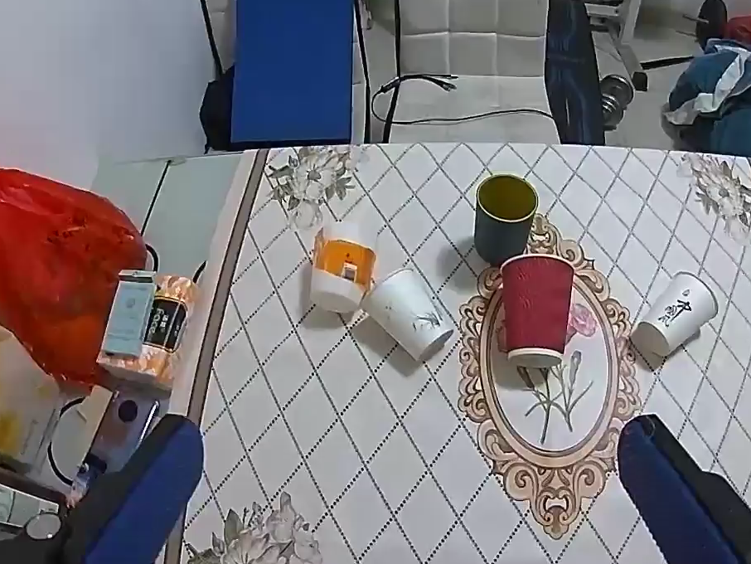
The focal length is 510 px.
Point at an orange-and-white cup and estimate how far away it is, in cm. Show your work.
Pixel: (346, 250)
Endpoints: (335, 311), (350, 221)
Apparent size = √((350 − 335)² + (311 − 221)²) = 91 px
Real size ≈ 11.0 cm
Depth = focal length × real size / apparent size = 510 × 11.0 / 91 = 61.6 cm
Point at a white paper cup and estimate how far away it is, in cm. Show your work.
Pixel: (401, 302)
Endpoints: (379, 281), (441, 342)
Apparent size = √((441 − 379)² + (342 − 281)²) = 87 px
Real size ≈ 9.8 cm
Depth = focal length × real size / apparent size = 510 × 9.8 / 87 = 57.4 cm
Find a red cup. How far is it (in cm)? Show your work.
Pixel: (539, 284)
Endpoints: (504, 311), (569, 311)
Apparent size = 569 − 504 = 65 px
Real size ≈ 7.4 cm
Depth = focal length × real size / apparent size = 510 × 7.4 / 65 = 58.1 cm
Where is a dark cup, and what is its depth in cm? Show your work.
Pixel: (507, 201)
Endpoints: (476, 218), (532, 222)
Apparent size = √((532 − 476)² + (222 − 218)²) = 56 px
Real size ≈ 6.6 cm
Depth = focal length × real size / apparent size = 510 × 6.6 / 56 = 60.1 cm
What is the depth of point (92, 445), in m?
0.538
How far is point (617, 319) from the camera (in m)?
0.611
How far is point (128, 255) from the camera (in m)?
0.630
